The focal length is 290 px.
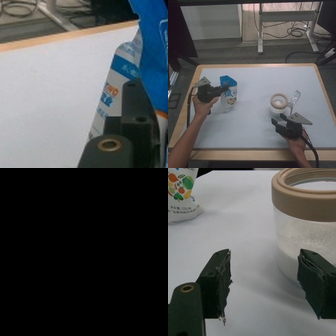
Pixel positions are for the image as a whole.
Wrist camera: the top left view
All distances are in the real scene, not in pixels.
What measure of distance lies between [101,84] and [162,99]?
0.262 m

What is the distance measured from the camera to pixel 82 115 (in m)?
0.307

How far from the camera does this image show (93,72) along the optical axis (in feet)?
1.241

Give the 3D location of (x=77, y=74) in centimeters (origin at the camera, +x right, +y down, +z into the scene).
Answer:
(-0.6, -1.1, 36.9)

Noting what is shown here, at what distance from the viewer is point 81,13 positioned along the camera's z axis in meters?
2.125

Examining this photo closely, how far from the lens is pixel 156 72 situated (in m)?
0.099

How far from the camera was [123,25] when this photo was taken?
52.3 centimetres

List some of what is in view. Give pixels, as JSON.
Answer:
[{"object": "pouch", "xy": [148, 50]}]

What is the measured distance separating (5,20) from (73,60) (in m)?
1.621

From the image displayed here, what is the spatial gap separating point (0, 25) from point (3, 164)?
1706 mm

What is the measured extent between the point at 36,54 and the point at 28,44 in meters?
0.049

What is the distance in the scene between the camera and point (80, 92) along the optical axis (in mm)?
340

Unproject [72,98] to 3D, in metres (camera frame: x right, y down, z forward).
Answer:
(-0.012, 0.017, 0.328)

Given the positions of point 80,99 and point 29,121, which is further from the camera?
point 80,99

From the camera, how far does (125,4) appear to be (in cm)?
187.8

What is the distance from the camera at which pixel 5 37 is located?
1.748 metres
